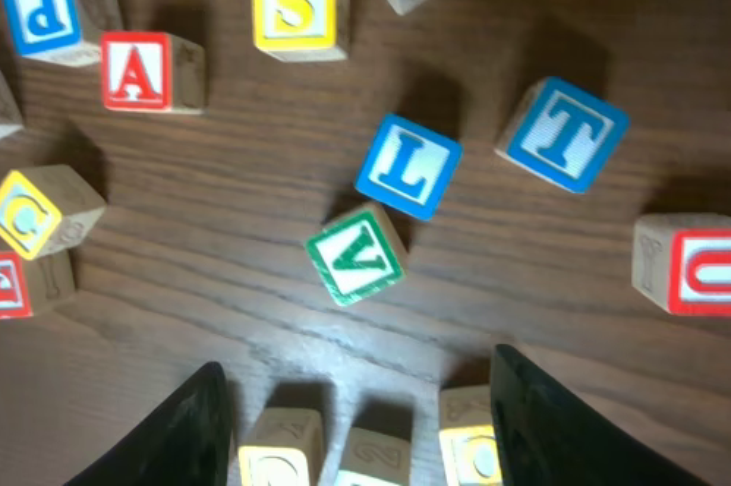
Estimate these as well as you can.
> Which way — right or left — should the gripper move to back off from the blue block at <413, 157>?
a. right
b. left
b
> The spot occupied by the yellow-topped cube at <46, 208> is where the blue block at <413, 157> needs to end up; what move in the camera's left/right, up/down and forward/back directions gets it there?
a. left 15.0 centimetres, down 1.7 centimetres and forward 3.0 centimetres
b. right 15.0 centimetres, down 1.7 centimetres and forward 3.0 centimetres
a
